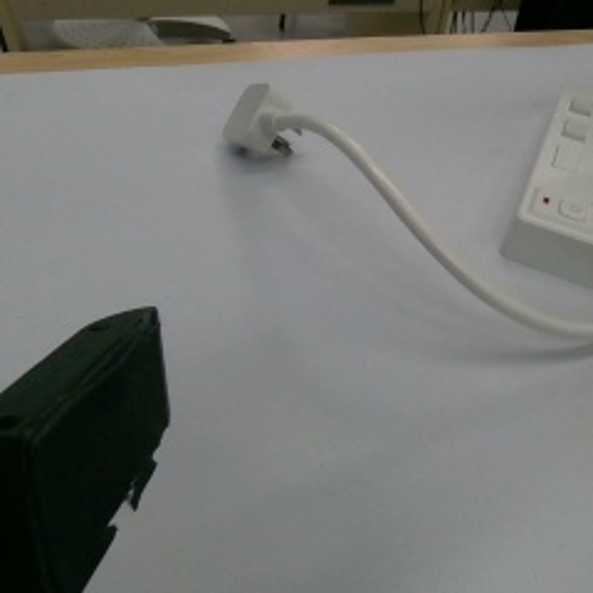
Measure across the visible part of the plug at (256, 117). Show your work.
True size ~ 4.0 cm
Edge pixels: (256, 85), (256, 154)
Size in pixels = 154 - 85 = 69 px
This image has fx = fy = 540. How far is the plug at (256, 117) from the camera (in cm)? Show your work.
Depth = focal length * true size / size in pixels = 540 * 4.0 / 69 = 31.3 cm
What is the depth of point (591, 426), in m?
0.20
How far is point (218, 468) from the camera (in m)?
0.17
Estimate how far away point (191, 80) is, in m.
0.38
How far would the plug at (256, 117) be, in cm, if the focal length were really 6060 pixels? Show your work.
Depth = focal length * true size / size in pixels = 6060 * 4.0 / 69 = 351.3 cm
